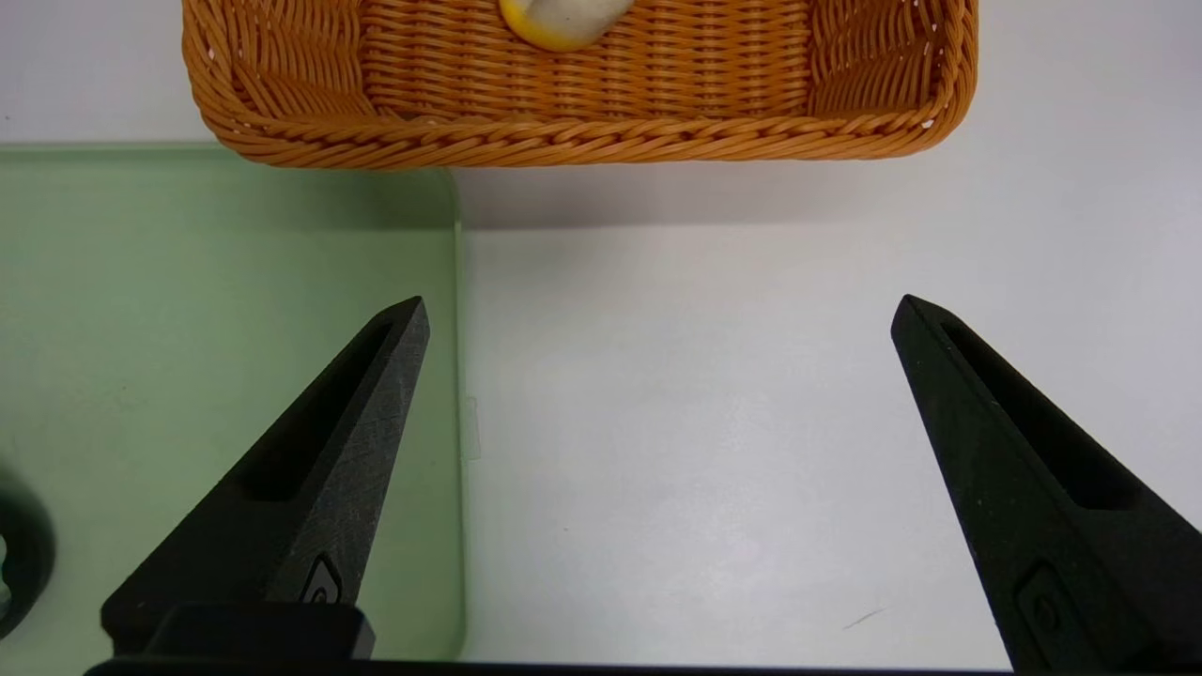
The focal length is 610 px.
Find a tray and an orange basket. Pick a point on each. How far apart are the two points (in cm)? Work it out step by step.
Tray: pixel (189, 329), depth ≈ 30.0 cm
Orange basket: pixel (562, 141), depth ≈ 22.1 cm
Difference across the image ≈ 20.2 cm
Depth difference = 30.0 - 22.1 = 7.9 cm
Straight-line distance = sqrt(difference across the image^2 + depth difference^2) = sqrt(20.2^2 + 7.9^2) = 21.7 cm
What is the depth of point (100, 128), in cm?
30.2
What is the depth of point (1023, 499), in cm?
7.7
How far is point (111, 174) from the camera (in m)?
0.30
